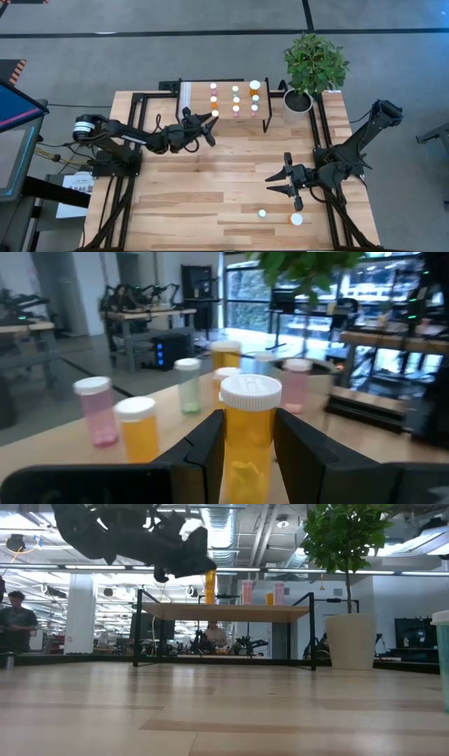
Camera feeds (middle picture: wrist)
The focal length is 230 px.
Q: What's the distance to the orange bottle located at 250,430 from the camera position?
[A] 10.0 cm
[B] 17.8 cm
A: A
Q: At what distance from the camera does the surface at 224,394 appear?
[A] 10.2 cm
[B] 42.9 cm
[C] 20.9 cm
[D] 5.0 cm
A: A
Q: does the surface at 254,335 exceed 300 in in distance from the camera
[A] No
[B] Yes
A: A
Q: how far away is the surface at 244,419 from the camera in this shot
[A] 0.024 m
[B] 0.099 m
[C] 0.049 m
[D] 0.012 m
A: B
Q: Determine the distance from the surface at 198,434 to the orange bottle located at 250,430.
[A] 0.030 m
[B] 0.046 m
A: A
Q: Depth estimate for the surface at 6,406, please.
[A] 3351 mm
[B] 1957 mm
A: B
